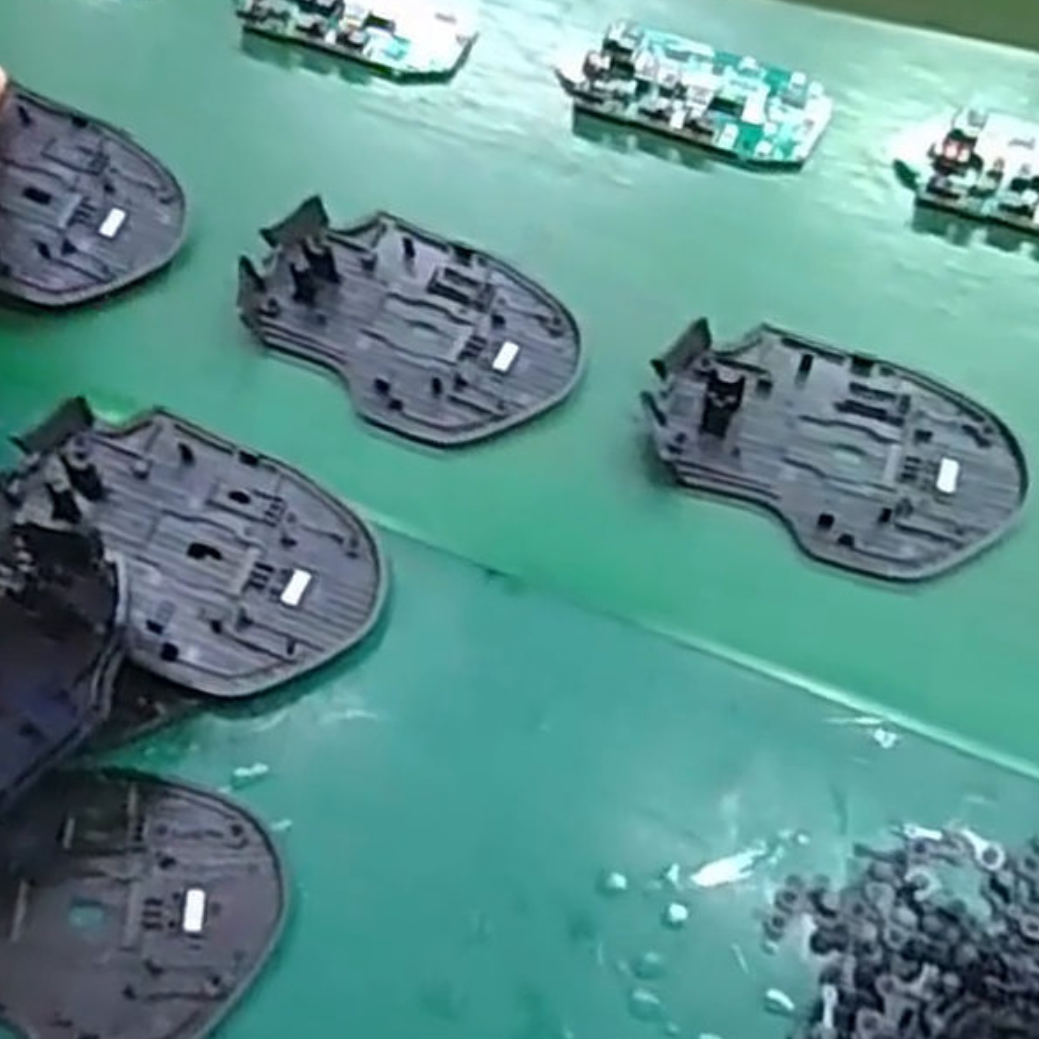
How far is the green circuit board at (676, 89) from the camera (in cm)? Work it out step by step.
Endpoints: (556, 68), (815, 151)
Physical size ≈ 10.1 cm
Size in the image = √((815 − 556)² + (151 − 68)²) = 272 px
Focal length ≈ 1330 px
Depth = focal length × physical size / size in the image = 1330 × 10.1 / 272 = 49.4 cm
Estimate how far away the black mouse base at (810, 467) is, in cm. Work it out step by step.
Endpoints: (643, 393), (1018, 517)
Physical size ≈ 12.4 cm
Size in the image = √((1018 − 643)² + (517 − 393)²) = 395 px
Depth = focal length × physical size / size in the image = 1330 × 12.4 / 395 = 41.8 cm
